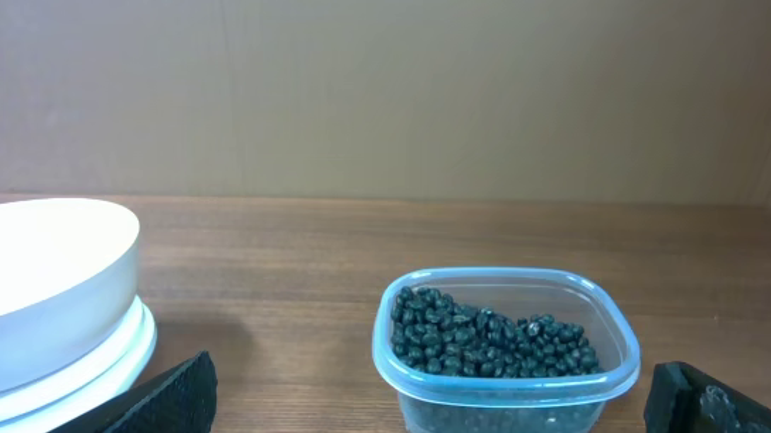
1. distance left right from fingers to the round plain white bowl at (65, 255)?
[1] right: 29.4 cm
[2] left: 29.4 cm
[2]
2. How far ahead, along the approach direction, is the round plain white bowl at (65, 255) from the gripper fingers?
[1] 23.6 cm
[2] 12.6 cm
[1]
